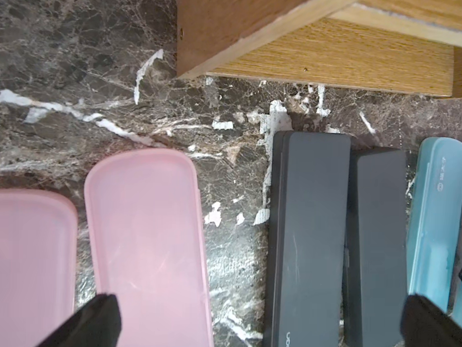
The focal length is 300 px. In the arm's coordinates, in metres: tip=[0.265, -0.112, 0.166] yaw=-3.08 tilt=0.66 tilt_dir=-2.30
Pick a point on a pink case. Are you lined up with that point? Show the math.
Pink case: at (2, 236)
Where the gripper would land, going straight down: (166, 212)
Gap right in the picture ≈ -0.090 m
Gap up in the picture ≈ -0.002 m
Picture right, in the arm's axes = (cos(yaw), sin(yaw)) = (cos(-3.08), sin(-3.08)) = (-0.998, -0.062)
Picture up, in the arm's axes = (-sin(yaw), cos(yaw)) = (0.062, -0.998)
Move = gap right × picture right + gap up × picture up = -0.090 × (-0.998, -0.062) + (-0.002) × (0.062, -0.998) = (0.090, 0.008) m
Goal = tip + move = (0.265, -0.112) + (0.090, 0.008) = (0.355, -0.104) m
Length of the move = √(0.090² + 0.008²) = 0.090 m
Lined up (within 0.02 m)? 0.090 ≥ 0.02, so no
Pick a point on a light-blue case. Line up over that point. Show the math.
Light-blue case: at (442, 163)
Where the gripper would land, going straight down: (166, 212)
Gap right in the picture ≈ 0.316 m
Gap up in the picture ≈ 0.016 m
Picture right, in the arm's axes = (cos(yaw), sin(yaw)) = (cos(-3.08), sin(-3.08)) = (-0.998, -0.062)
Picture up, in the arm's axes = (-sin(yaw), cos(yaw)) = (0.062, -0.998)
Move = gap right × picture right + gap up × picture up = 0.316 × (-0.998, -0.062) + 0.016 × (0.062, -0.998) = (-0.314, -0.036) m
Goal = tip + move = (0.265, -0.112) + (-0.314, -0.036) = (-0.049, -0.148) m
Length of the move = √((-0.314)² + (-0.036)²) = 0.316 m
Lined up before the move (within 0.02 m)? 0.316 ≥ 0.02, so no
